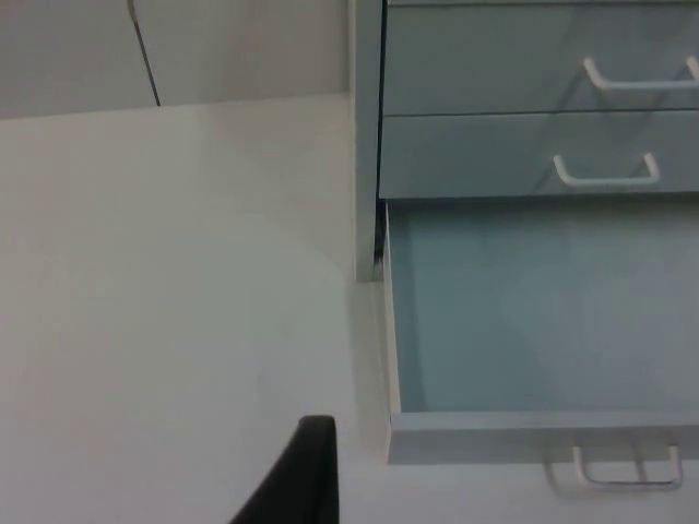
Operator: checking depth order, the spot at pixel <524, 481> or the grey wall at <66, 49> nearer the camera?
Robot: spot at pixel <524, 481>
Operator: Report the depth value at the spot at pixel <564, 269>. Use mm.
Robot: 560
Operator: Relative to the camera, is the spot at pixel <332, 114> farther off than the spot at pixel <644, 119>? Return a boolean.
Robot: true
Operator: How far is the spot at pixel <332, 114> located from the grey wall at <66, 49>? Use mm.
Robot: 264
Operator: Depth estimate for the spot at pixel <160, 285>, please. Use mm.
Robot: 565
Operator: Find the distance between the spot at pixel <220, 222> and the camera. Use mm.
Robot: 612
